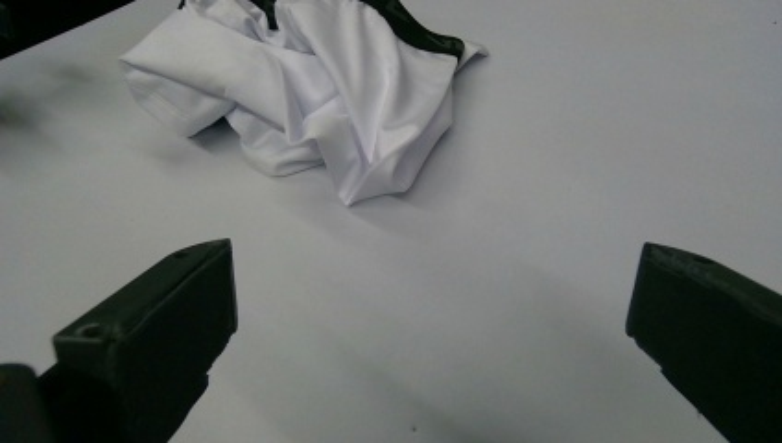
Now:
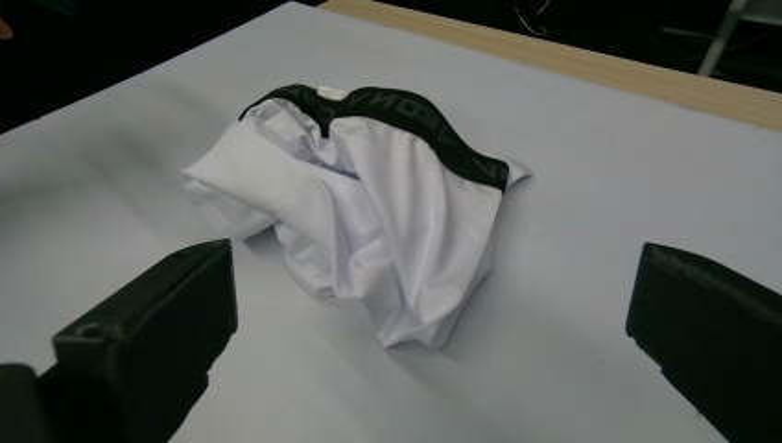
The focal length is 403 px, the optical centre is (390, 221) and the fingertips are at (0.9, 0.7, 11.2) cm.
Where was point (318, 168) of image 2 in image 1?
[265, 45]
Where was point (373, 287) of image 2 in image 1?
[328, 132]
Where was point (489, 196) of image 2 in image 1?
[444, 61]
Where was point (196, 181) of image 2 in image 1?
[136, 70]
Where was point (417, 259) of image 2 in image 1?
[373, 111]
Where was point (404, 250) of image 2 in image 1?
[359, 104]
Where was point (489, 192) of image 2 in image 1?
[444, 59]
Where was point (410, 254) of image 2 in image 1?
[365, 108]
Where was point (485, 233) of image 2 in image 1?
[442, 89]
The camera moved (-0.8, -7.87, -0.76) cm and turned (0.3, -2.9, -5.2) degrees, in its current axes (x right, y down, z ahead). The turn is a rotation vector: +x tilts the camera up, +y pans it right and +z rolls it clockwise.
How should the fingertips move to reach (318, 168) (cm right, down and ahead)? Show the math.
Same point in image 1: (265, 45)
Lens distortion: small
Without the rotation = (265, 45) rotated by (-0.3, 2.9, 5.2) degrees = (303, 40)
Parallax in y = 40 - 168 = -128 px
Pixels from centre = 40 - 221 = -181 px
Depth = (focal length × move down - pixels from centre × move ahead) / parallax = (403 × (-7.87) - (-181) × (-0.76)) / (-128) = (-3171.61 - 137.56) / (-128) = -3309.17 / (-128) = 25.9 cm
Right of the camera = (x - centre x) × depth / focal length = (318 - 390) × 25.9 / 403 = -4.6 cm
Down from the camera = (y - centre y) × depth / focal length = (168 - 221) × 25.9 / 403 = -3.4 cm
Offset = (right, down, depth) - fingertips = (-4.6, -3.4, 25.9) - (0.9, 0.7, 11.2) = (-5.5, -4.1, 14.7) cm
If I closed now, would that point be between the fingertips? no
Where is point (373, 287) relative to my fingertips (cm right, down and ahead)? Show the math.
Same point in image 1: (328, 132)
Lens distortion: small
Without the rotation = (328, 132) rotated by (-0.3, 2.9, 5.2) degrees = (357, 130)
Parallax in y = 130 - 287 = -157 px
Pixels from centre = 130 - 221 = -91 px
Depth = (focal length × move down - pixels from centre × move ahead) / parallax = (403 × (-7.87) - (-91) × (-0.76)) / (-157) = (-3171.61 - 69.16) / (-157) = -3240.77 / (-157) = 20.6 cm
Right of the camera = (x - centre x) × depth / focal length = (373 - 390) × 20.6 / 403 = -0.9 cm
Down from the camera = (y - centre y) × depth / focal length = (287 - 221) × 20.6 / 403 = 3.4 cm
Offset = (right, down, depth) - fingertips = (-0.9, 3.4, 20.6) - (0.9, 0.7, 11.2) = (-1.8, 2.7, 9.4) cm
If I closed now, would that point be between the fingertips? no
